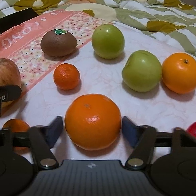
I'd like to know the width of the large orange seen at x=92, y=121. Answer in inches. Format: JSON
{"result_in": 1.9}
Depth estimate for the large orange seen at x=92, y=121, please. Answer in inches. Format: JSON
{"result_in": 4.5}
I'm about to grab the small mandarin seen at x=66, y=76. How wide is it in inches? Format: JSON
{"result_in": 1.4}
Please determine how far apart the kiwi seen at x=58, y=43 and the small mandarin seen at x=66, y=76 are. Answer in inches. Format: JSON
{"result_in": 2.8}
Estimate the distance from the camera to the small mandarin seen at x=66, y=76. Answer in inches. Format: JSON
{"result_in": 7.4}
